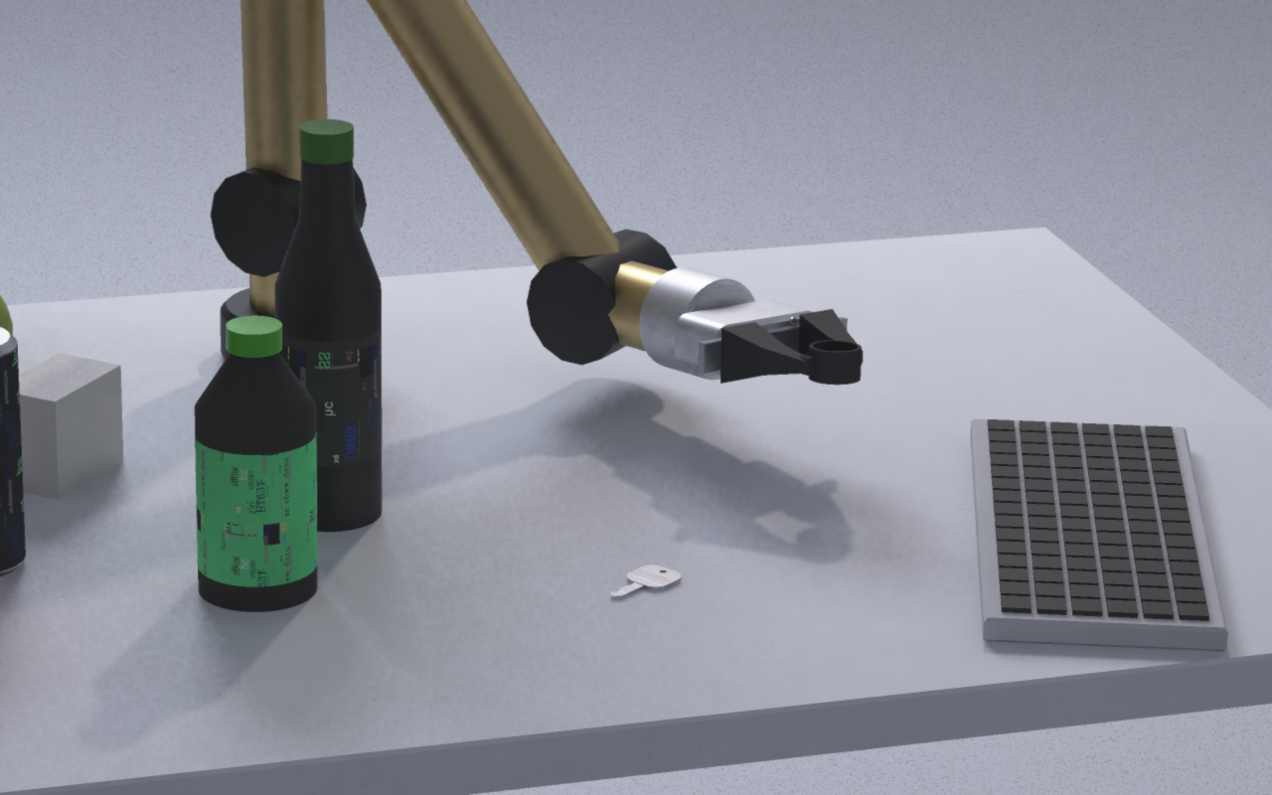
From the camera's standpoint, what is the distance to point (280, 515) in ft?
6.781

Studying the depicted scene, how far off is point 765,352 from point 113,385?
0.383m

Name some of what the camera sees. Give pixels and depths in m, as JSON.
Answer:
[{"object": "keyboard", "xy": [1092, 537], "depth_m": 2.162}, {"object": "key", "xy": [648, 580], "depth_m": 2.127}]

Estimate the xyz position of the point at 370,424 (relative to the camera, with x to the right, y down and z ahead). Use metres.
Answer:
(-0.150, 0.015, 2.179)

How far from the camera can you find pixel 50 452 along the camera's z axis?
2.217 m

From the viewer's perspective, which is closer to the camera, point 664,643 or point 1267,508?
point 664,643

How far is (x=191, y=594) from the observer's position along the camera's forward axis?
2.103 metres

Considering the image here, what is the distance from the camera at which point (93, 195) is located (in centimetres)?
492.8

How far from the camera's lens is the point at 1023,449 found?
2.285 m

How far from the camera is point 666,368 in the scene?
2.452 meters

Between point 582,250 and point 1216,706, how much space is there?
20.74 inches

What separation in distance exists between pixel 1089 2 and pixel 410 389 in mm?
3673

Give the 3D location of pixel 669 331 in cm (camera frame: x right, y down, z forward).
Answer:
(2.0, -4.0, 230.3)

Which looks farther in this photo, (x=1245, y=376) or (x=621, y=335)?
(x=1245, y=376)

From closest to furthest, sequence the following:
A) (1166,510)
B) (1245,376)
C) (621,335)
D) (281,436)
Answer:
1. (281,436)
2. (1166,510)
3. (621,335)
4. (1245,376)

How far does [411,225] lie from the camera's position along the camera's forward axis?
15.883ft

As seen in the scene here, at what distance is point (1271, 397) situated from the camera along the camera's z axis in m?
4.330

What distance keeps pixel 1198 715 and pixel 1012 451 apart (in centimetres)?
132.4
